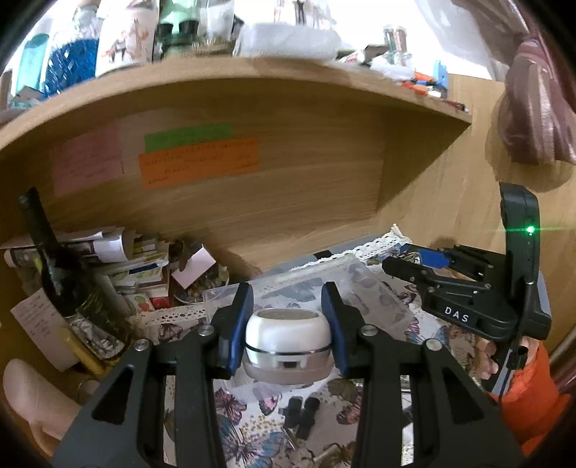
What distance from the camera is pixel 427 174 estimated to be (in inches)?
15.36

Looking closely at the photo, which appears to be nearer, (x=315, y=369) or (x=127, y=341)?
(x=315, y=369)

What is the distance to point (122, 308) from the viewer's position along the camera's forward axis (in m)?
0.231

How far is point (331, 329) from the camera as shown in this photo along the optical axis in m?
0.089

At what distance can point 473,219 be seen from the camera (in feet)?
1.022

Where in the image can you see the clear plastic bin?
(342, 266)

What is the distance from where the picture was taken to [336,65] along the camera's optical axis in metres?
0.135

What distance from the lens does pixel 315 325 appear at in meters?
0.084

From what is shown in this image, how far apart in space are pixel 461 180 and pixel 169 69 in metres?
0.464

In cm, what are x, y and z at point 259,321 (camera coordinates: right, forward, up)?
(-1.2, 8.5, -3.6)

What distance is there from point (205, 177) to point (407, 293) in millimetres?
433

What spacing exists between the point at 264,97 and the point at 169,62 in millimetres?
259

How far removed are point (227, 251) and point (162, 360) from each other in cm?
36.9

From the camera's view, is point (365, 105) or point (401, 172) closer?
point (365, 105)

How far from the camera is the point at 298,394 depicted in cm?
23.2

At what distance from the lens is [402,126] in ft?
1.347

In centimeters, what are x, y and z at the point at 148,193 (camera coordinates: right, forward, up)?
(-22.7, 30.5, 6.3)

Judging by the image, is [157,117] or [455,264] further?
[157,117]
